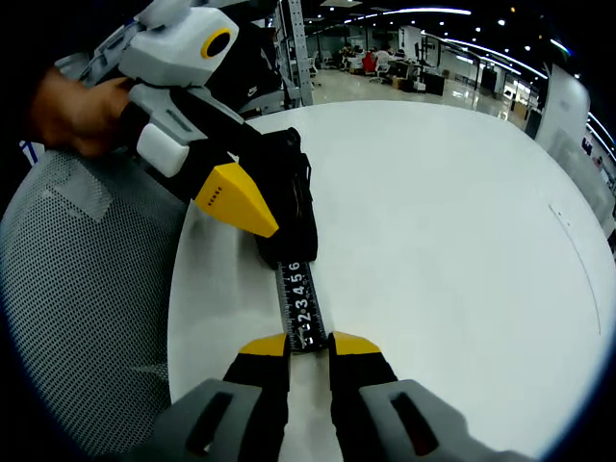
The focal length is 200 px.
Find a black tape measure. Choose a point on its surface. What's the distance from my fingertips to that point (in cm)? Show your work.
Where the fingertips would meet: pixel (317, 330), depth ≈ 12.5 cm
Black tape measure: pixel (302, 318), depth ≈ 11.7 cm
Ahead = object depth - fingertip depth = 11.7 - 12.5 = -0.8 cm
Right of the fingertips ≈ -0.9 cm
Down from the fingertips ≈ -1.3 cm
Straight-line distance = √(ahead² + right² + down²) = √((-0.8)² + (-0.9)² + (-1.3)²) = 1.8 cm
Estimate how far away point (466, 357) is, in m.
0.095
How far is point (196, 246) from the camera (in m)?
0.186
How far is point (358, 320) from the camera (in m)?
0.129
